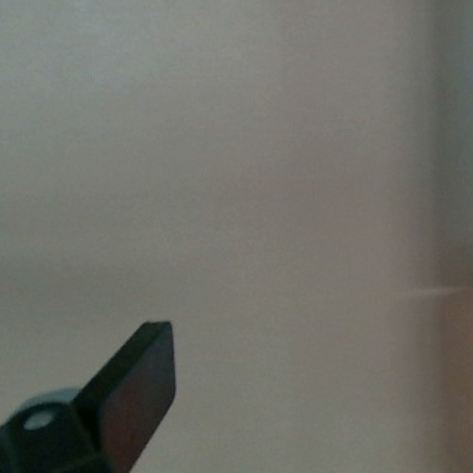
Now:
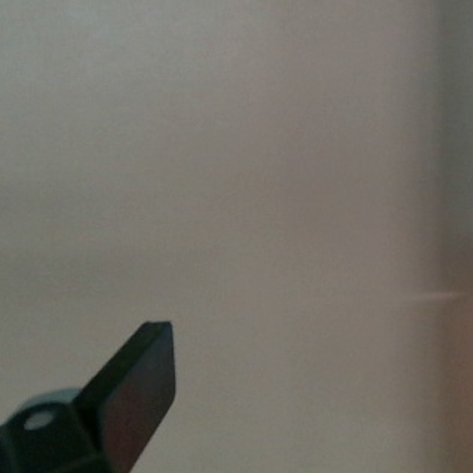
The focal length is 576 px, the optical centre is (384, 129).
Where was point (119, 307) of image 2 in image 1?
[127, 307]
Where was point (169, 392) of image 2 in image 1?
on the gripper
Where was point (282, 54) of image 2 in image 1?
[283, 59]
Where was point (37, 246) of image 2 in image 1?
[47, 249]
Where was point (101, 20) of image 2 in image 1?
[108, 28]
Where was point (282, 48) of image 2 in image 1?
[283, 53]
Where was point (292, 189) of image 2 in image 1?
[294, 189]
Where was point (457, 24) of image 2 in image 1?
[450, 28]
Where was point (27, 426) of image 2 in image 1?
on the gripper
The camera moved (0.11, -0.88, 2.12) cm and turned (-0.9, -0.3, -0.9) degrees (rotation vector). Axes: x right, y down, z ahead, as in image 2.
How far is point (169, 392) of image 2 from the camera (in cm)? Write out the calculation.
Same point in image 1: it moves with the camera, so can't triangulate
Estimated depth ≈ 14.7 cm
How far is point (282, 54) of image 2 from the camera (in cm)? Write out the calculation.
Same point in image 1: (283, 59)
Lens distortion: small
Without the rotation = (283, 59) rotated by (0.9, 0.3, 0.9) degrees = (287, 48)
Disparity in y = 48 - 54 = -6 px, too small to triangulate
Estimated depth ≈ 55.8 cm
